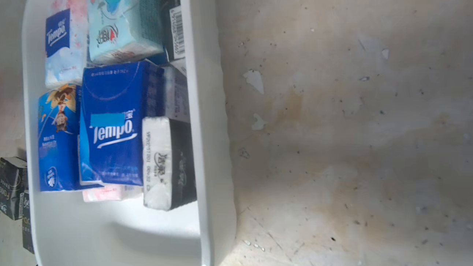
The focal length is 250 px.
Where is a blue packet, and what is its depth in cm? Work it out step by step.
Pixel: (58, 116)
Edges: (51, 90), (69, 190)
Apparent span = √((69 − 51)² + (190 − 90)²) = 102 px
Actual span ≈ 7.2 cm
Distance = focal length × actual span / apparent span = 250 × 7.2 / 102 = 17.6 cm
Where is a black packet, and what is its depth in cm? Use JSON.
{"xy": [11, 184], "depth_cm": 29.3}
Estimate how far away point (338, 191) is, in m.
0.151
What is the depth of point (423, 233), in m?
0.132
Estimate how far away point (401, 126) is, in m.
0.136
